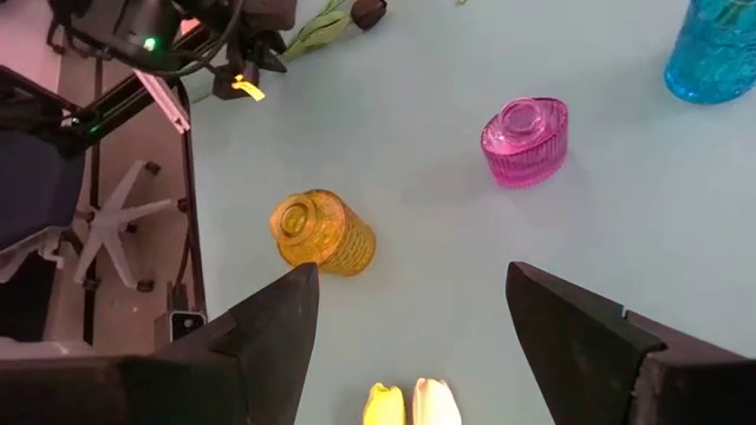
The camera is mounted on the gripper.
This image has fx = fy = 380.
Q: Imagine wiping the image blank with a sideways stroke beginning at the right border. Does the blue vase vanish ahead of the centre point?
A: Yes
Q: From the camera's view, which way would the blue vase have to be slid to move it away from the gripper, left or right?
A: Right
